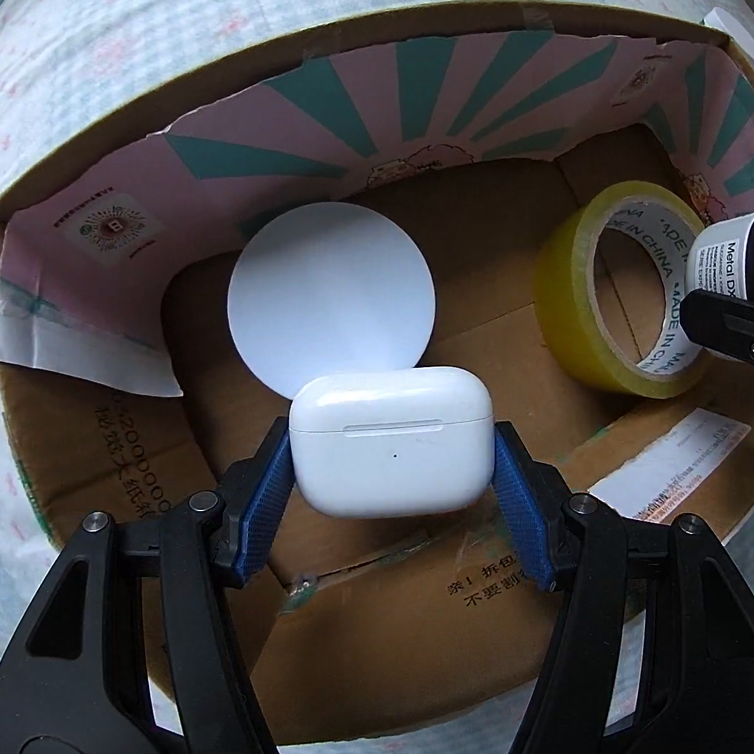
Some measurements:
(1) Tell me how wide the white earbud case at pixel 400,442 is. [cm] Format: JSON
Solution: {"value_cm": 5.4}
(2) Can you tell me whether the white earbud case at pixel 400,442 or the yellow tape roll at pixel 643,210 is closer to the camera? Format: JSON
Solution: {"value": "white earbud case"}
(3) If I'm looking through this camera, how far away is the cardboard box at pixel 389,645? [cm] Format: JSON
Solution: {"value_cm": 9.0}
